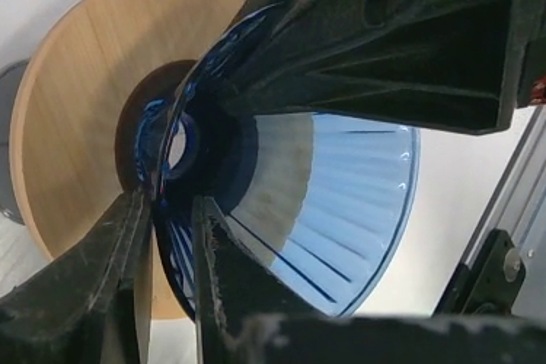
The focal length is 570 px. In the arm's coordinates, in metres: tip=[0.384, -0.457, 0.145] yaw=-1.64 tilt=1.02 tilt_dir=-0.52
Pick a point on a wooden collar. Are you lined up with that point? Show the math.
Wooden collar: at (82, 112)
Spot straight below the gripper: (118, 189)
Gap right in the picture ≈ -0.013 m
Gap up in the picture ≈ 0.023 m
Picture right, in the arm's axes = (cos(yaw), sin(yaw)) = (cos(-1.64), sin(-1.64)) = (-0.069, -0.998)
Picture up, in the arm's axes = (-sin(yaw), cos(yaw)) = (0.998, -0.069)
Move = gap right × picture right + gap up × picture up = -0.013 × (-0.069, -0.998) + 0.023 × (0.998, -0.069) = (0.024, 0.011) m
New position = tip + move = (0.384, -0.457) + (0.024, 0.011) = (0.408, -0.446) m
Distance to move = √(0.024² + 0.011²) = 0.026 m
Lined up (within 0.02 m)? 0.026 ≥ 0.02, so no
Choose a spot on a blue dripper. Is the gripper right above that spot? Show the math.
Blue dripper: at (337, 207)
Spot straight below the gripper: (118, 189)
Gap right in the picture ≈ 0.064 m
Gap up in the picture ≈ -0.007 m
Picture right, in the arm's axes = (cos(yaw), sin(yaw)) = (cos(-1.64), sin(-1.64)) = (-0.069, -0.998)
Picture up, in the arm's axes = (-sin(yaw), cos(yaw)) = (0.998, -0.069)
Move = gap right × picture right + gap up × picture up = 0.064 × (-0.069, -0.998) + (-0.007) × (0.998, -0.069) = (-0.011, -0.063) m
New position = tip + move = (0.384, -0.457) + (-0.011, -0.063) = (0.373, -0.520) m
Distance to move = √((-0.011)² + (-0.063)²) = 0.064 m
Lined up (within 0.02 m)? 0.064 ≥ 0.02, so no
